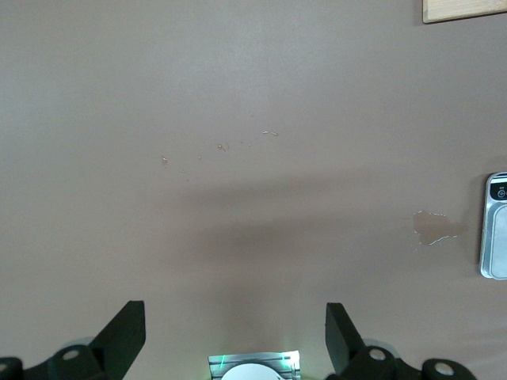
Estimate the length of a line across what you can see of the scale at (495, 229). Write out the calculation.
Actual size ≈ 19.6 cm
Opposite edges: (493, 174), (493, 279)
Size in pixels = 279 - 174 = 105 px
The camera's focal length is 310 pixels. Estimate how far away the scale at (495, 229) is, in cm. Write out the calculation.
Depth = focal length * actual size / size in pixels = 310 * 19.6 / 105 = 57.9 cm
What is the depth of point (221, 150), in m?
0.54
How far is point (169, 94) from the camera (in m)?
0.52
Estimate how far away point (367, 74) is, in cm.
50.4
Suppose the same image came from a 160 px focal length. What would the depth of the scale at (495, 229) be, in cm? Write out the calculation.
Depth = focal length * actual size / size in pixels = 160 * 19.6 / 105 = 29.9 cm
